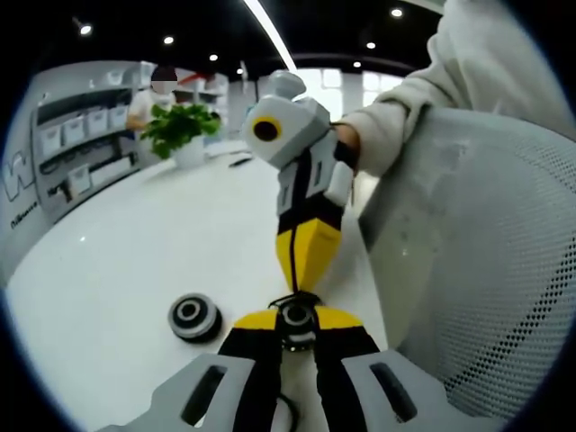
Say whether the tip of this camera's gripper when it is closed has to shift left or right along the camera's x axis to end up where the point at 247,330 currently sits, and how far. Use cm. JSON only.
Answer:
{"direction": "left", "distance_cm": 2.6}

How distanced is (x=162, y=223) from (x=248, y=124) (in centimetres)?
24.9

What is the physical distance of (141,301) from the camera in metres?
0.139

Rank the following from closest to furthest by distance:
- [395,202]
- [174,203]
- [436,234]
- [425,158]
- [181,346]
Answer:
[181,346] → [436,234] → [425,158] → [395,202] → [174,203]

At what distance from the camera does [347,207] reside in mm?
309

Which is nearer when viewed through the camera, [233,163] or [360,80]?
[233,163]

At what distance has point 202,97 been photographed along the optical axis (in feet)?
9.683

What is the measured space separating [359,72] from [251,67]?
2976 mm

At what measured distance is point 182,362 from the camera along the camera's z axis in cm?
9.5

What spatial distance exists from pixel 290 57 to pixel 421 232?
479.2cm

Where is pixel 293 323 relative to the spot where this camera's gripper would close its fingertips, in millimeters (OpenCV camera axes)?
(-3, 9, -1)

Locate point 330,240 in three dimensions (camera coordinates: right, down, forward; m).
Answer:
(0.026, 0.013, 0.130)

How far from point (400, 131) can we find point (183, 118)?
735 mm

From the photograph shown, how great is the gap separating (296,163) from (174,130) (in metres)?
0.679

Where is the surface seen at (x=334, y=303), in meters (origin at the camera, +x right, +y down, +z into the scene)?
(0.035, 0.070, 0.150)

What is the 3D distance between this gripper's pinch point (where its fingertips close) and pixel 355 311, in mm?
56

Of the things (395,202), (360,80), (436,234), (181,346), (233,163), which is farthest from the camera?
(360,80)

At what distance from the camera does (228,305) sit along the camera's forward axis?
0.149m

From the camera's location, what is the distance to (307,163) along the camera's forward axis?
17.9cm

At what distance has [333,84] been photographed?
13.447 feet

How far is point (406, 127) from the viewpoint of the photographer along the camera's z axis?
20.4 cm

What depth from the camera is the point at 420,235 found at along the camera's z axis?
170 millimetres

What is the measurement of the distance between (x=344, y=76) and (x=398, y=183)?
5494 millimetres

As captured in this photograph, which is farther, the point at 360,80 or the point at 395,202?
the point at 360,80

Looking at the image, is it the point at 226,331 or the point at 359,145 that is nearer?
the point at 226,331

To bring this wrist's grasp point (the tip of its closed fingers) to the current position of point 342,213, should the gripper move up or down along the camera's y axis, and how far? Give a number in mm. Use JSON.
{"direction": "up", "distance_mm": 64}

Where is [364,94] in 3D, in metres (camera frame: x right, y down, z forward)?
(1.938, -3.420, 4.097)
